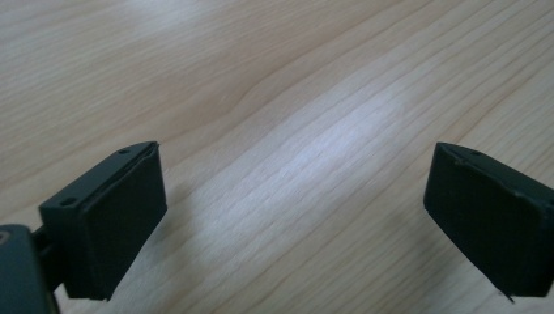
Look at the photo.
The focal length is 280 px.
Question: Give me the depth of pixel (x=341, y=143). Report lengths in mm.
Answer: It's about 118 millimetres away.

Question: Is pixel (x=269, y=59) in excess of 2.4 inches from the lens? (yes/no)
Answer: Yes.

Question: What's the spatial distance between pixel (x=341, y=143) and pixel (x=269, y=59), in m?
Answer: Approximately 0.05 metres.

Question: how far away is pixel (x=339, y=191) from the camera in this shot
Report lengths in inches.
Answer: About 4 inches.

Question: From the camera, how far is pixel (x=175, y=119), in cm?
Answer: Estimated at 12 centimetres.

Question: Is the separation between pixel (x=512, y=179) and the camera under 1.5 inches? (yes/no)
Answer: No.

